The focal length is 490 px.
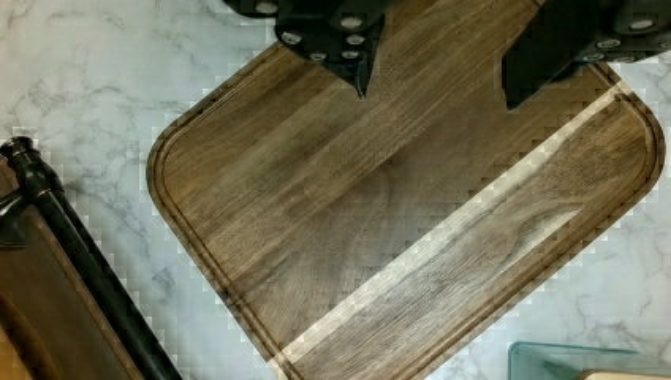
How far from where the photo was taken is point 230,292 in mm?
427

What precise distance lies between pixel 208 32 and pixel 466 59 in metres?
0.246

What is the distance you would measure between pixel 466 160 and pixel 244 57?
229 mm

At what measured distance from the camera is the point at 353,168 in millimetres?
437

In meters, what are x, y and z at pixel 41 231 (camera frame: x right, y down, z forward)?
(-0.257, 0.040, 0.418)

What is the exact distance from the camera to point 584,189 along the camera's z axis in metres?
0.424

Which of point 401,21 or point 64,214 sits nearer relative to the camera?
point 64,214

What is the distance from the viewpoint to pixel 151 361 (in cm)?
35.6

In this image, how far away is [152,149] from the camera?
17.91 inches

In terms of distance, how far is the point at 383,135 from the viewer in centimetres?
44.0

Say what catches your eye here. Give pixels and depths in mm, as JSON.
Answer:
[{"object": "dark wooden tray", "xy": [412, 230], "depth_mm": 425}]

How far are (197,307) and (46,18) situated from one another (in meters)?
0.326

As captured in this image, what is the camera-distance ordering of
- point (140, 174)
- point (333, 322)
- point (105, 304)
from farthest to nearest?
point (140, 174) > point (333, 322) > point (105, 304)

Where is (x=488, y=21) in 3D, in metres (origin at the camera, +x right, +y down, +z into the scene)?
(0.133, -0.150, 0.450)

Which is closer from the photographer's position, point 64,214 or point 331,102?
point 64,214

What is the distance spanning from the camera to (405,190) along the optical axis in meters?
0.431

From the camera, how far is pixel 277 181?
439 mm

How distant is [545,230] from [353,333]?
0.186 meters
